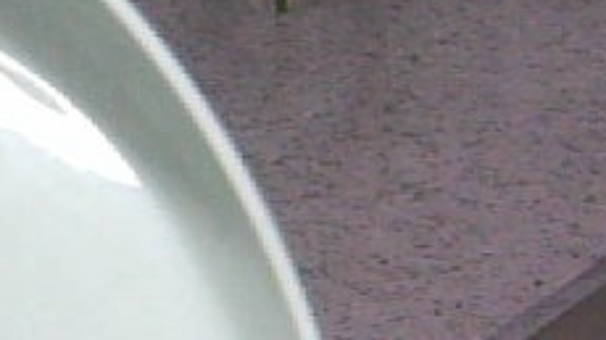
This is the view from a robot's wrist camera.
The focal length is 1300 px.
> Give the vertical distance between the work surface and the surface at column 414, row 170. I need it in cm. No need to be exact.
0 centimeters.
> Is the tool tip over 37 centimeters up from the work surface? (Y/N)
N.
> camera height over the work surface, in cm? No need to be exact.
29 centimeters.
